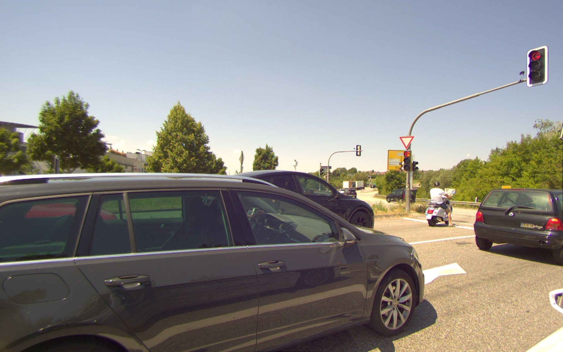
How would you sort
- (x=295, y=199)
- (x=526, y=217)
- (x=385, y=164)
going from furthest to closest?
(x=385, y=164) → (x=526, y=217) → (x=295, y=199)

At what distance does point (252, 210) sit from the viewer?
3286 mm

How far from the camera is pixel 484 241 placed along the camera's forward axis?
21.8 ft

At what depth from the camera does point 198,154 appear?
26.6 m

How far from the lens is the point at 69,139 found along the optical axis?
2288 centimetres

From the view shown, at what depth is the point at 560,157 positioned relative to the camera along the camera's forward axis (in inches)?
1285

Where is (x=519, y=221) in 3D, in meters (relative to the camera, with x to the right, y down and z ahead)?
(4.83, 0.86, 5.92)

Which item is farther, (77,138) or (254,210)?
(77,138)

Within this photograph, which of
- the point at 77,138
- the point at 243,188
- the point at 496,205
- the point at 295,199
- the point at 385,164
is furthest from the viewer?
the point at 385,164

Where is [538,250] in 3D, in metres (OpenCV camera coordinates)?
(5.62, 1.54, 6.37)

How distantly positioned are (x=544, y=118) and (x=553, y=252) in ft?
211

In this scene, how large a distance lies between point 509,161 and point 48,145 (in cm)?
5363

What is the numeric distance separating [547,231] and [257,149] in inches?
1754

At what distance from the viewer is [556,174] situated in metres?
30.0

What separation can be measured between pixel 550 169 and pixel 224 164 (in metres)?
41.9

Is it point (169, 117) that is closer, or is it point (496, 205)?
point (496, 205)

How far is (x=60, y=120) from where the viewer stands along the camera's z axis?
21897mm

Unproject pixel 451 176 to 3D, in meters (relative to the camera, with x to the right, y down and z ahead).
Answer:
(41.90, -0.31, 71.93)

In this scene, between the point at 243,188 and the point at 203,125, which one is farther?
the point at 203,125

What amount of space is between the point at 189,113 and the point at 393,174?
47.8m

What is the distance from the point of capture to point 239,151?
58.3 feet

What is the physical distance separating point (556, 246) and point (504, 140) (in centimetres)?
5054

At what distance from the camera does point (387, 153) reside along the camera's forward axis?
5192cm
